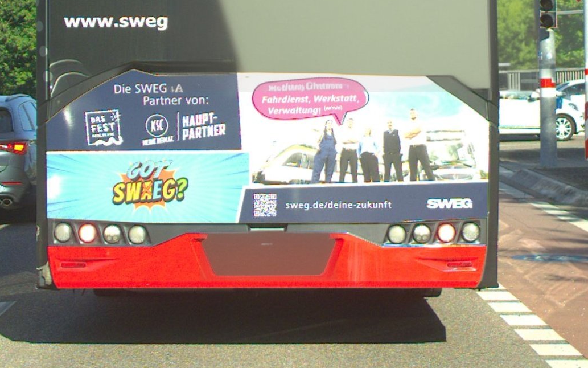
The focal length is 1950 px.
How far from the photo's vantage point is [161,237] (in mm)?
10594

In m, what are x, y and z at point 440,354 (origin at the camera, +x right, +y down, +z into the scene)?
(0.84, 0.96, 11.15)

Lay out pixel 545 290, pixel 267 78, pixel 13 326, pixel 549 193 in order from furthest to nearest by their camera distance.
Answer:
pixel 549 193 > pixel 545 290 > pixel 13 326 > pixel 267 78

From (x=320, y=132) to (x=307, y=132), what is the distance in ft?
0.24

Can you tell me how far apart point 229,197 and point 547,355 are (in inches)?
81.2

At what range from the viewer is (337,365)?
1073 centimetres

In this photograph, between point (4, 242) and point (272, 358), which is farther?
point (4, 242)

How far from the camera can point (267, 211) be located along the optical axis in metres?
10.5

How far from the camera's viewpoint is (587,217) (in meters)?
21.9

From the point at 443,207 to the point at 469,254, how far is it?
0.29 meters

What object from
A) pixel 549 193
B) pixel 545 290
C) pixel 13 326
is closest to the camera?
pixel 13 326

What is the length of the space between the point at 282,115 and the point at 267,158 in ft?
1.59

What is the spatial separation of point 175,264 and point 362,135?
1.23m

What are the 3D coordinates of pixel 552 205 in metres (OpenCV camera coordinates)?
(3.15, 0.26, 23.77)

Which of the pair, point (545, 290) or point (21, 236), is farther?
point (21, 236)

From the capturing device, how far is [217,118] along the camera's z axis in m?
10.5

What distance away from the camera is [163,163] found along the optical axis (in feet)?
34.6

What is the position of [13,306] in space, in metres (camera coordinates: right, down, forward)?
(-1.92, 0.83, 13.44)

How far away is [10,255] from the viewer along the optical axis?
17562mm

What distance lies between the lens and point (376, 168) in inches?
416

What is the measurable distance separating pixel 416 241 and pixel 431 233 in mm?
101

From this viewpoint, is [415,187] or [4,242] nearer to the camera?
[415,187]

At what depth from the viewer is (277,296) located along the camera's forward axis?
12.7 m
